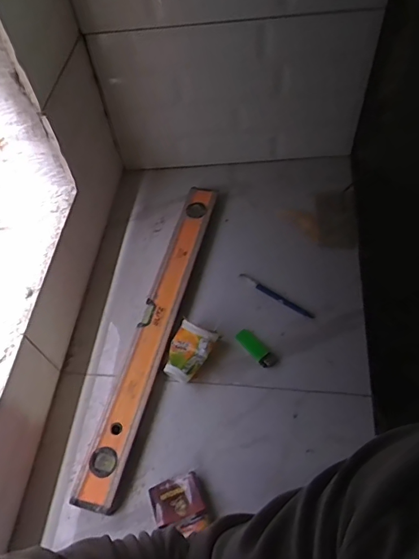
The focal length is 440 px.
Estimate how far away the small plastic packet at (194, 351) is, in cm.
70.5
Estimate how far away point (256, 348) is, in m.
0.719
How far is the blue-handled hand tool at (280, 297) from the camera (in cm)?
77.1
